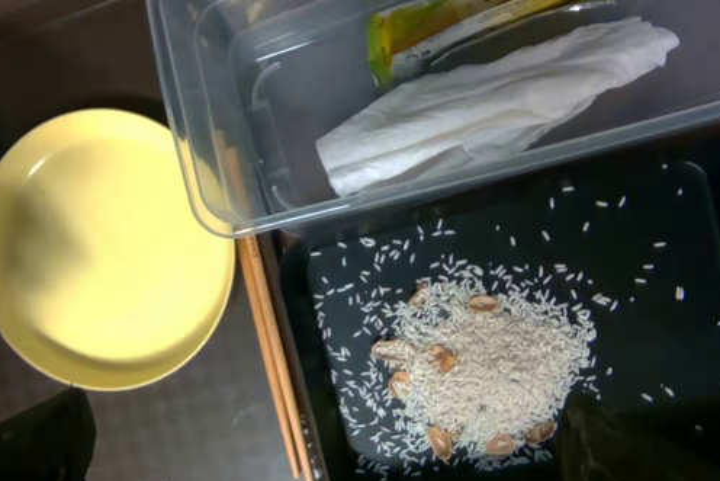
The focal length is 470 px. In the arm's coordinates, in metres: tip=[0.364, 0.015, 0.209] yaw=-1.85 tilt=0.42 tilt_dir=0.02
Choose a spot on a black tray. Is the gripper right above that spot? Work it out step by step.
Black tray: at (664, 343)
Where the gripper would land: (363, 304)
Offset right in the image ≈ 0.183 m
Offset up in the image ≈ -0.020 m
Image right, in the arm's axes = (cos(yaw), sin(yaw)) = (cos(-1.85), sin(-1.85)) = (-0.276, -0.961)
Image up, in the arm's axes = (-sin(yaw), cos(yaw)) = (0.961, -0.276)
Move = offset right × image right + offset up × image up = 0.183 × (-0.276, -0.961) + (-0.020) × (0.961, -0.276) = (-0.070, -0.170) m
Goal = tip + move = (0.364, 0.015) + (-0.070, -0.170) = (0.294, -0.155) m
Distance to move = √((-0.070)² + (-0.170)²) = 0.184 m
Lined up (within 0.02 m)? 0.184 ≥ 0.02, so no
